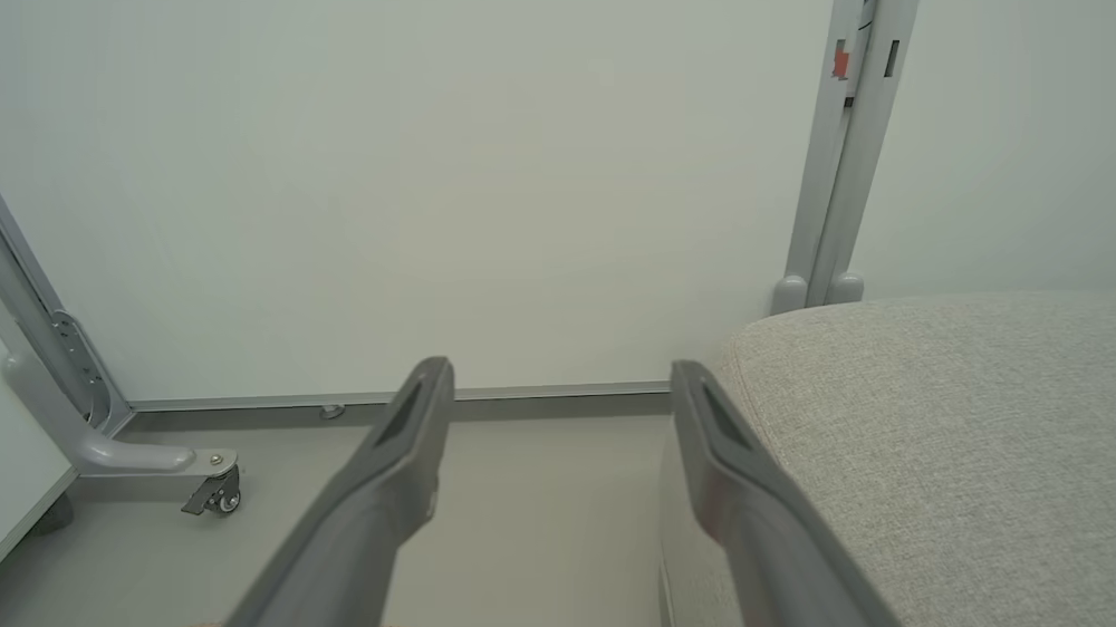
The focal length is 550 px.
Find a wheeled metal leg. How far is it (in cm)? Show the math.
Position in the image: (133, 472)
Endpoints: (32, 414), (232, 510)
Span in pixels = √((232 - 32)² + (510 - 414)²) = 222 px
True span ≈ 26.3 cm
Distance from the camera = focal length × true span / span in pixels = 550 × 26.3 / 222 = 65.2 cm
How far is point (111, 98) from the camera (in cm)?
58.2
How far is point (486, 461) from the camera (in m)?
0.77
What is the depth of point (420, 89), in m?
0.58
